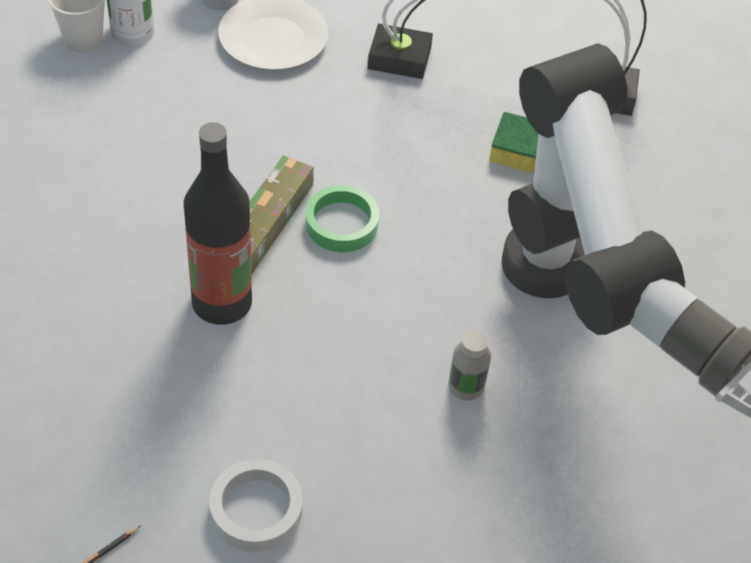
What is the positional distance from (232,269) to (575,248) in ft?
1.473

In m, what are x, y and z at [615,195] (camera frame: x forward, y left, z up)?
(1.429, -0.254, 0.091)

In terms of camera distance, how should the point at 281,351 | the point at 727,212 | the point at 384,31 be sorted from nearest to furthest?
1. the point at 281,351
2. the point at 727,212
3. the point at 384,31

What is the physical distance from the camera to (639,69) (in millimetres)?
1956

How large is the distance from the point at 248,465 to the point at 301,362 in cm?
17.0

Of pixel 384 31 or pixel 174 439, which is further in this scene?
pixel 384 31

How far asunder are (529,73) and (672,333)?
35.1 cm

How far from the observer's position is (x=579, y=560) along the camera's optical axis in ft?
4.927

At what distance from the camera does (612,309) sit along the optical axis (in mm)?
1361

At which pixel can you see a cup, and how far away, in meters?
[80,23], 1.904 meters

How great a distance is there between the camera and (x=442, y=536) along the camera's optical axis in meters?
1.511

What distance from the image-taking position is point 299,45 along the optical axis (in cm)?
199.0

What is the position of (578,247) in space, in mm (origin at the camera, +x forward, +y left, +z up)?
(1738, -261, 44)

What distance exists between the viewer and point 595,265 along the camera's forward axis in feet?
4.497

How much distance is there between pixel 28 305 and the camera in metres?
1.675

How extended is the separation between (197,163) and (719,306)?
71.8 cm

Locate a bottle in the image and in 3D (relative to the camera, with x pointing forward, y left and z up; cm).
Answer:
(469, 366), at (157.3, -11.0, -9.9)

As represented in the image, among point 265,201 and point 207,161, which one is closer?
point 207,161

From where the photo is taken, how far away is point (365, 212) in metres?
1.800
